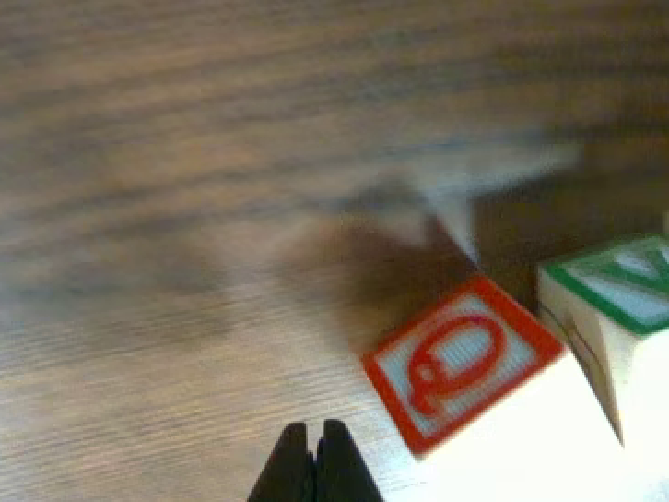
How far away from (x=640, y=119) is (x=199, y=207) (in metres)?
0.085

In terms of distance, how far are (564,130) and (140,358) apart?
3.49 inches

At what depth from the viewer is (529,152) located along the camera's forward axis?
4.43 inches

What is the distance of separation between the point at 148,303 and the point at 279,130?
0.123 feet

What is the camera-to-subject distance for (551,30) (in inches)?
4.11

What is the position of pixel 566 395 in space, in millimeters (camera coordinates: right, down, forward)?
(40, 25, 105)

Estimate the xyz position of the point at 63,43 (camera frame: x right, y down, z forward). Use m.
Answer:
(-0.039, -0.030, 0.085)

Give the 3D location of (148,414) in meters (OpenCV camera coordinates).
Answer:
(-0.035, 0.030, 0.111)

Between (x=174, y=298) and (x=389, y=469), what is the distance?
0.209ft

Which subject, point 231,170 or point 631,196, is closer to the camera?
point 231,170

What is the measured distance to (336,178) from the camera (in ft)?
0.340

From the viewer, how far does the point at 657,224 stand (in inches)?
5.01

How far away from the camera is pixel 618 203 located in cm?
12.2

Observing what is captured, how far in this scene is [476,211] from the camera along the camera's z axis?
0.114m

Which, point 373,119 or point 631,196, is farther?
point 631,196

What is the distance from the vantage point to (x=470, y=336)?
0.357 feet

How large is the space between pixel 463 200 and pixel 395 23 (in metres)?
0.035

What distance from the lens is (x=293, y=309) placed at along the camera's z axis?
0.111 m

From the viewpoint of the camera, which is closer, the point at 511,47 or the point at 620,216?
the point at 511,47

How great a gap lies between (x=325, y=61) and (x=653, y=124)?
0.222 ft

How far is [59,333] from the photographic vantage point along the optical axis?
0.101 meters
